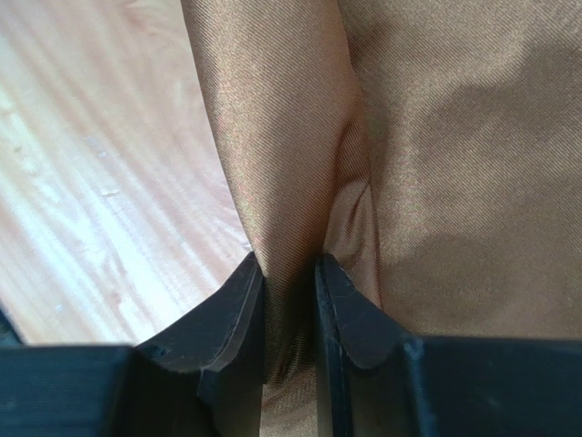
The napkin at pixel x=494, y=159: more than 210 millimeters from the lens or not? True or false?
False
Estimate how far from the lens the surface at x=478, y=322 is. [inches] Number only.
5.5
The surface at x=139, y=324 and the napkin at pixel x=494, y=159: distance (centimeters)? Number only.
15.8
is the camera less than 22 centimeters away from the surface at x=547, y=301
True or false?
True
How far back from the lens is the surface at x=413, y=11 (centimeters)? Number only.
13.1
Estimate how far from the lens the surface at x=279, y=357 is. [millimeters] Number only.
135
